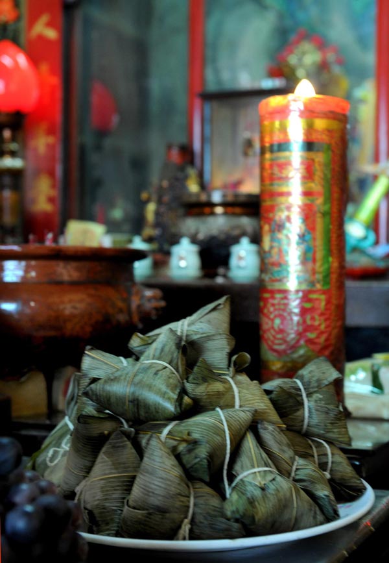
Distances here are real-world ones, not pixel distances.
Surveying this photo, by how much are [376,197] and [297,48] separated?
3.41 meters

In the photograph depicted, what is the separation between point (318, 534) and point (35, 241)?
1242 mm

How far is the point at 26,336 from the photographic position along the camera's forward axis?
52.7 inches

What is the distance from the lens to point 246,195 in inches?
120

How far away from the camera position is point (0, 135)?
684 centimetres

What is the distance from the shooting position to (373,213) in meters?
3.42

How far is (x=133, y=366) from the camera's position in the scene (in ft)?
2.71

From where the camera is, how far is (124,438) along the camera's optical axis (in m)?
0.78

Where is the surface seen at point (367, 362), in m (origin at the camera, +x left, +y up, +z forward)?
(-0.37, -0.17, 1.57)

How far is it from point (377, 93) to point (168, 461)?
5.97 m

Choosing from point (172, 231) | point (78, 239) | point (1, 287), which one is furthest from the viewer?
point (172, 231)

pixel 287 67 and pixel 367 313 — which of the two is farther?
pixel 287 67

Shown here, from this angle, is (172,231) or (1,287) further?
(172,231)

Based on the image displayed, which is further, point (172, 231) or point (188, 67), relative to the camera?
point (188, 67)

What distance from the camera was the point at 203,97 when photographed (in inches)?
256

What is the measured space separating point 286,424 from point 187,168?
5.32 meters

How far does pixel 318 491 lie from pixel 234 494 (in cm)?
11

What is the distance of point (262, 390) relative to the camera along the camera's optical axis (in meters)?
0.87

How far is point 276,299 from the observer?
129 cm

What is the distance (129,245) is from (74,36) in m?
4.24

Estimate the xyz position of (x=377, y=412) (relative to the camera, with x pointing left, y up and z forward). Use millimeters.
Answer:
(-348, -248, 1384)

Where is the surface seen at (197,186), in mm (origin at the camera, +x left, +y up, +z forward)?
(-23, 736, 5625)

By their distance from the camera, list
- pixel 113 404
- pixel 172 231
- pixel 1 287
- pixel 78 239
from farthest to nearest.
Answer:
1. pixel 172 231
2. pixel 78 239
3. pixel 1 287
4. pixel 113 404
